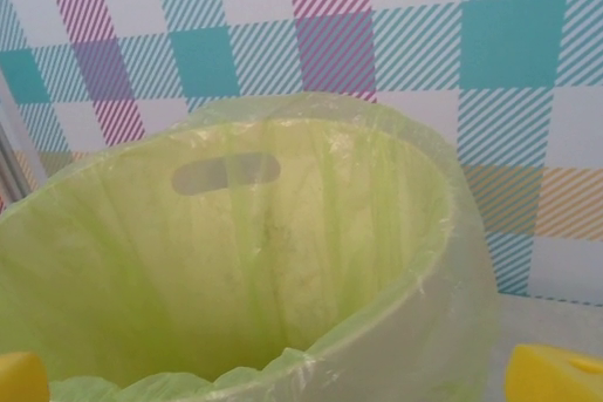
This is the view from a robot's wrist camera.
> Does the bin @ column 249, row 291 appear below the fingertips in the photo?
No.
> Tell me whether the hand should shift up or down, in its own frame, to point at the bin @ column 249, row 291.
Down.
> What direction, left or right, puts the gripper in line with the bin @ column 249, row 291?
Left.
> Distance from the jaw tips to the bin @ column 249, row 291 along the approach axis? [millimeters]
276 mm.
